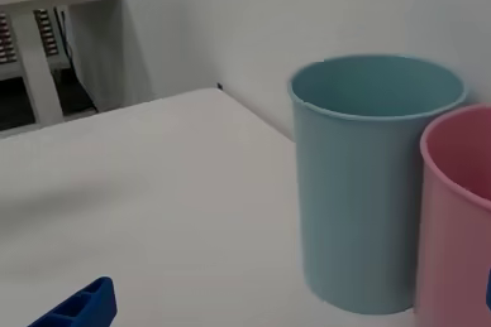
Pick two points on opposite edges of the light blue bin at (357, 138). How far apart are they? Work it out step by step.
Physical size ≈ 25.9 cm
Edge pixels: (323, 298), (386, 56)
Size in pixels = √((386 - 323)² + (298 - 56)²) = 250 px
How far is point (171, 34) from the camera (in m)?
1.24
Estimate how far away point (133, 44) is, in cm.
158.4
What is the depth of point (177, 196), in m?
0.70
